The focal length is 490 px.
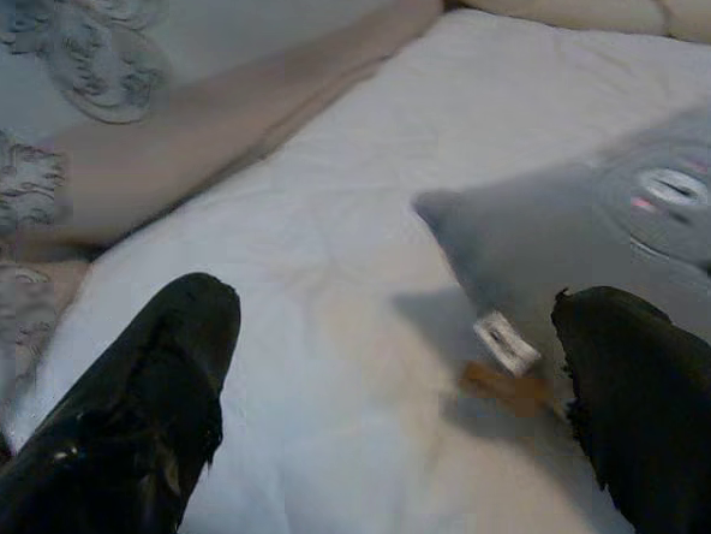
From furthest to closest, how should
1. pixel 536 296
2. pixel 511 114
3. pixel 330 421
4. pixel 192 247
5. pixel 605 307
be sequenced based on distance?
pixel 511 114 > pixel 192 247 > pixel 330 421 > pixel 536 296 > pixel 605 307

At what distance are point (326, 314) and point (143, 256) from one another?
152 mm

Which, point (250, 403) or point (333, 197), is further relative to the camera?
point (333, 197)

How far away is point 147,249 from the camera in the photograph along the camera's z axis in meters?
0.380

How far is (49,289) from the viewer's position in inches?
12.97

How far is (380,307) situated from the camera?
1.127 feet

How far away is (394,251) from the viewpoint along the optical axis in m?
0.391

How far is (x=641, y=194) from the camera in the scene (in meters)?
0.238

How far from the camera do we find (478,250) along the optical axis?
0.254m

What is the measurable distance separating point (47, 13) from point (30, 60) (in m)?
0.033

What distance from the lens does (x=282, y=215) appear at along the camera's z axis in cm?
41.8

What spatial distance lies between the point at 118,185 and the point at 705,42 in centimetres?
109.4

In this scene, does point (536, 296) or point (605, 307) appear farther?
point (536, 296)

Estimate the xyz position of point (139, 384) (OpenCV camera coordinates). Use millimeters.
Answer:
(-29, 16, 65)

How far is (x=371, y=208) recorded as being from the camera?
1.429 ft

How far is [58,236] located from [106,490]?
1.106 ft

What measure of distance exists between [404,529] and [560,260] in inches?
6.52

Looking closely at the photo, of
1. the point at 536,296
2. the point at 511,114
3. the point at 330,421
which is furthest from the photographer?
the point at 511,114

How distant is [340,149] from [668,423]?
0.477 m

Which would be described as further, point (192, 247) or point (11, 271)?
point (192, 247)

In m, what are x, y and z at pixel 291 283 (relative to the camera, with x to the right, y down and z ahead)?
(-0.047, 0.012, 0.358)

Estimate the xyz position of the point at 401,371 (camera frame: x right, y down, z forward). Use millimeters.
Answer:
(29, 66, 308)

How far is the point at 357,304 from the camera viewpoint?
1.132 ft
